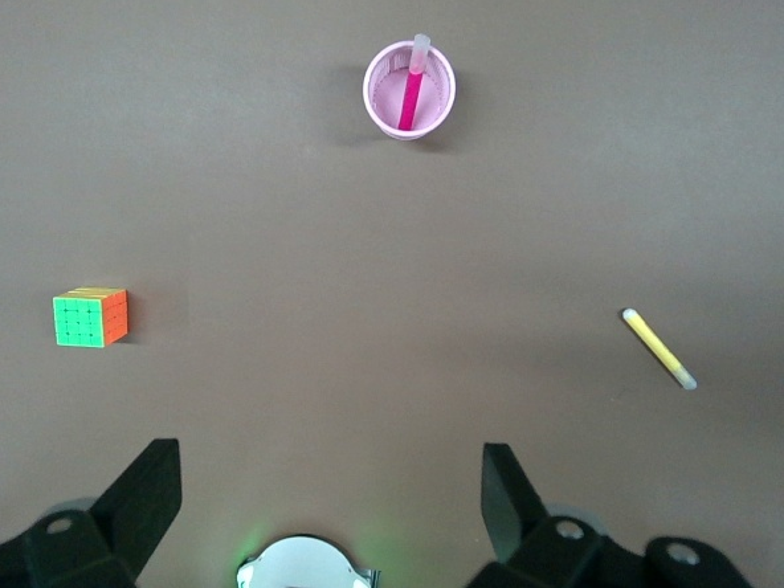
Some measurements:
gripper approach offset of the pink marker = 33.8cm
offset from gripper axis to the pink marker = right 6.2cm, up 25.3cm
